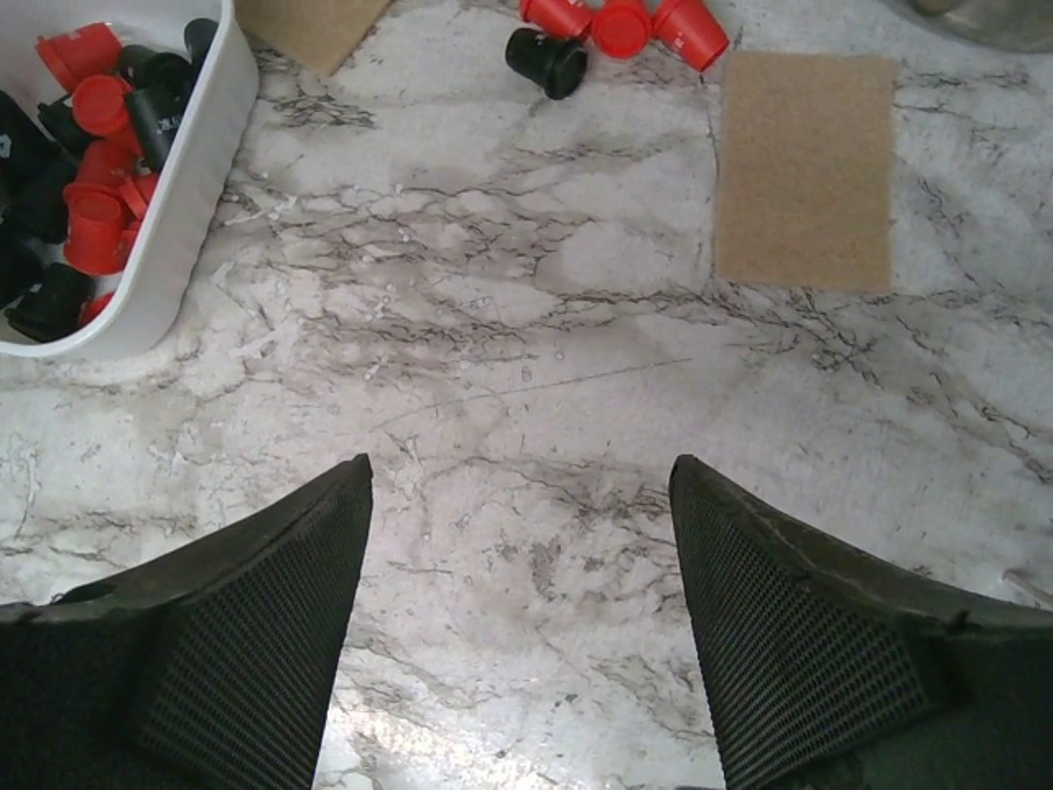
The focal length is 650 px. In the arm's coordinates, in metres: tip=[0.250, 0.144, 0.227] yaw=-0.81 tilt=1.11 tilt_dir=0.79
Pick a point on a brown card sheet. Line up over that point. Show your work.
Brown card sheet: at (807, 132)
Spot straight below the gripper: (539, 522)
Error right in the picture: about 0.161 m
Error up in the picture: about 0.228 m
Picture right, in the arm's axes = (cos(yaw), sin(yaw)) = (cos(-0.81), sin(-0.81)) = (0.689, -0.724)
Picture up, in the arm's axes = (-sin(yaw), cos(yaw)) = (0.724, 0.689)
Move = error right * picture right + error up * picture up = 0.161 * (0.689, -0.724) + 0.228 * (0.724, 0.689) = (0.276, 0.041) m
New position = tip + move = (0.250, 0.144) + (0.276, 0.041) = (0.526, 0.185) m
Distance to move = sqrt(0.276^2 + 0.041^2) = 0.279 m
Lined up already (within 0.02 m)? 0.279 >= 0.02, so no
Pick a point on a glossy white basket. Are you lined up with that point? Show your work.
Glossy white basket: at (140, 313)
Spot straight below the gripper: (539, 522)
Error right in the picture: about -0.213 m
Error up in the picture: about 0.108 m
Picture right, in the arm's axes = (cos(yaw), sin(yaw)) = (cos(-0.81), sin(-0.81)) = (0.689, -0.724)
Picture up, in the arm's axes = (-sin(yaw), cos(yaw)) = (0.724, 0.689)
Move = error right * picture right + error up * picture up = -0.213 * (0.689, -0.724) + 0.108 * (0.724, 0.689) = (-0.069, 0.229) m
New position = tip + move = (0.250, 0.144) + (-0.069, 0.229) = (0.181, 0.373) m
Distance to move = sqrt((-0.069)^2 + 0.229^2) = 0.239 m
Lined up (within 0.02 m)? 0.239 >= 0.02, so no
